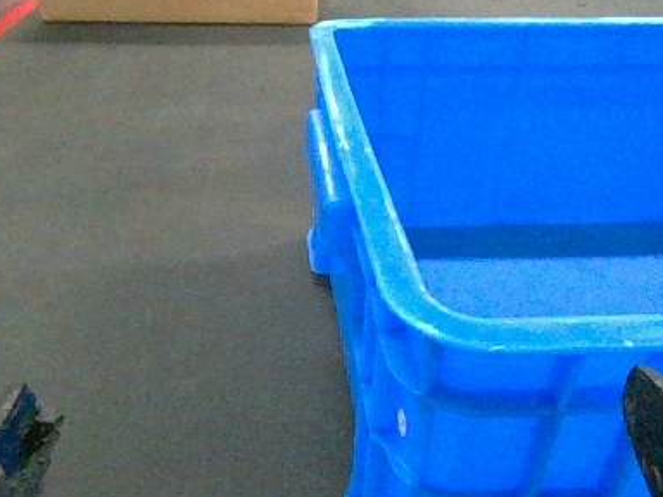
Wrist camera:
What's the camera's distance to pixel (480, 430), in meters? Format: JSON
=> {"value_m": 0.227}
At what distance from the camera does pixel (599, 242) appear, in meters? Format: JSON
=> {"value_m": 0.545}
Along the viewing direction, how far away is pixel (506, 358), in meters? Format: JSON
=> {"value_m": 0.206}
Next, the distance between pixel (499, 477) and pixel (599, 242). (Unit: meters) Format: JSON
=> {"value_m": 0.348}
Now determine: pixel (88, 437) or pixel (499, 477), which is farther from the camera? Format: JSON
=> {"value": "pixel (88, 437)"}
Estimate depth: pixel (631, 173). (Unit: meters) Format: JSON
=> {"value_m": 0.548}
